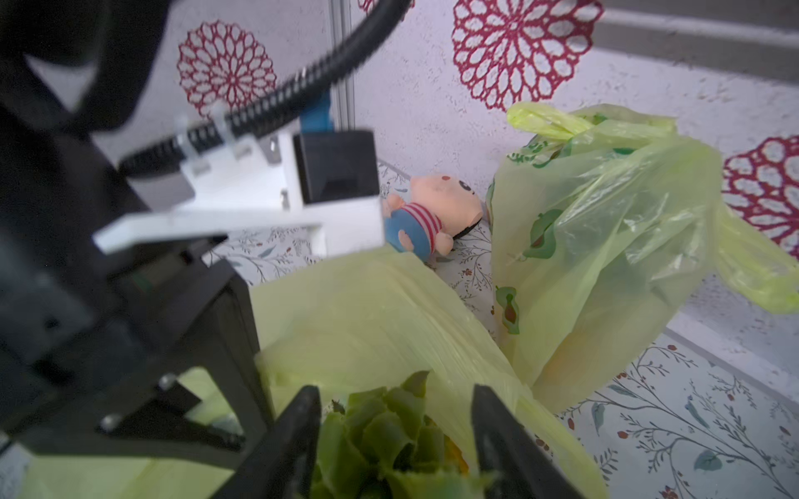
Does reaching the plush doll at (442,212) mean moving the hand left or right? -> Right.
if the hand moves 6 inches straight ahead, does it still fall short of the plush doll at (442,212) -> Yes.
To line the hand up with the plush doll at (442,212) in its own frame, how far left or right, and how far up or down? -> Right: 2.6 inches; down: 2.2 inches.
